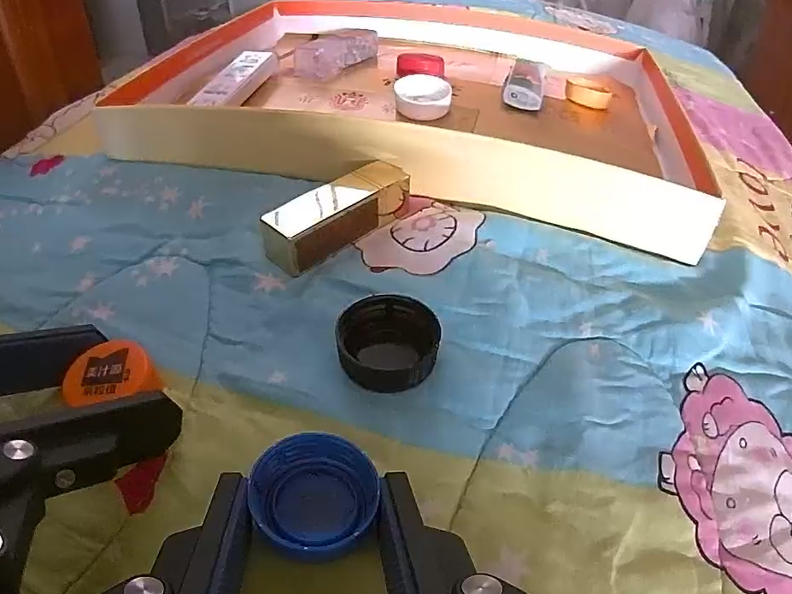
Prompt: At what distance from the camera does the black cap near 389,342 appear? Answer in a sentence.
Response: The camera depth at the black cap near 389,342 is 6.2 inches.

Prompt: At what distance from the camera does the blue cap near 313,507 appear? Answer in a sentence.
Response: The camera depth at the blue cap near 313,507 is 4.8 inches.

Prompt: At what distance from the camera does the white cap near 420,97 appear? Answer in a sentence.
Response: The camera depth at the white cap near 420,97 is 9.7 inches.

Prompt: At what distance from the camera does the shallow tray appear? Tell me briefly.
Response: The camera depth at the shallow tray is 7.8 inches.

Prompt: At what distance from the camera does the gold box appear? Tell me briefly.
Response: The camera depth at the gold box is 7.3 inches.

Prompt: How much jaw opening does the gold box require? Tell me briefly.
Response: In reality, the gold box is 1.0 inches wide.

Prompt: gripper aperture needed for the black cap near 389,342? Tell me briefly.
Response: The black cap near 389,342 measures 1.2 inches across.

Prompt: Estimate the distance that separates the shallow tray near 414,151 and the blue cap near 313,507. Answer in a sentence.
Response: The segment joining the shallow tray and the blue cap near 313,507 has a length of 5.7 inches.

